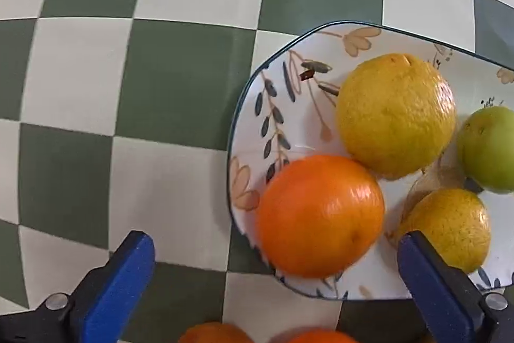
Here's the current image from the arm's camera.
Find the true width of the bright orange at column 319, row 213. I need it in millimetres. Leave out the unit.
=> 62
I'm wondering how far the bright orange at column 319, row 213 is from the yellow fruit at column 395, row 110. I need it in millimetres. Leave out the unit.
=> 55
